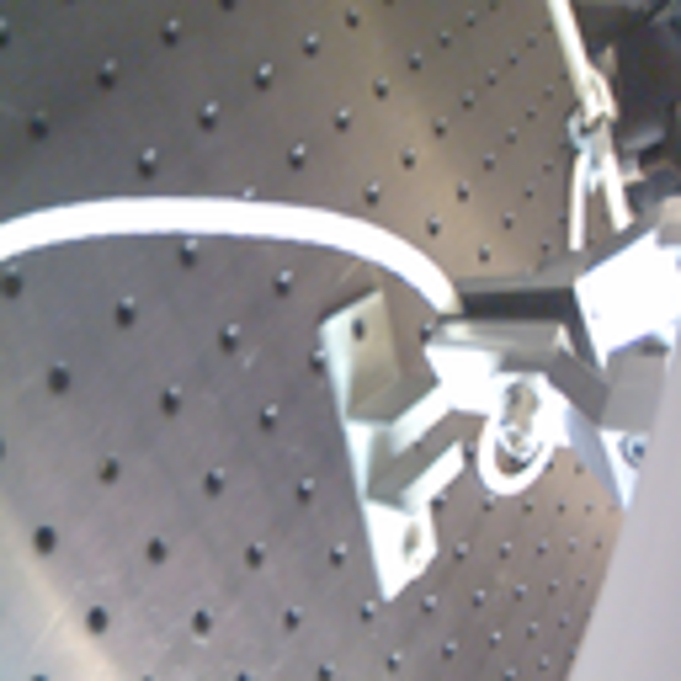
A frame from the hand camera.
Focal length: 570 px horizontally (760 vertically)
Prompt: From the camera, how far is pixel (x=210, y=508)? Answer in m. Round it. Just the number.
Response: 0.17

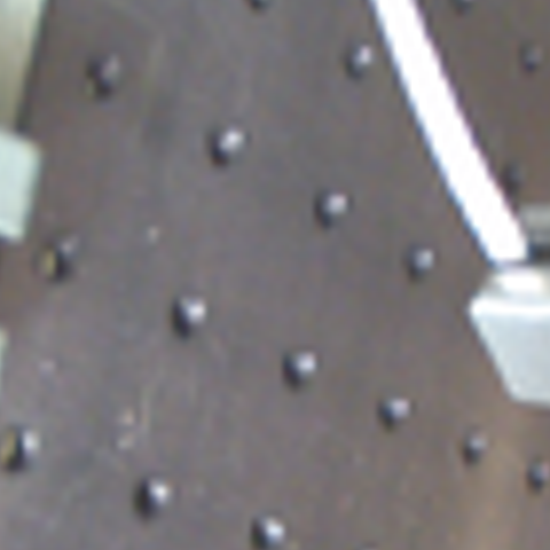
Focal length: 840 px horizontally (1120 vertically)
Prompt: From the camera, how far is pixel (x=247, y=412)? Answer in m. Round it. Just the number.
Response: 0.15

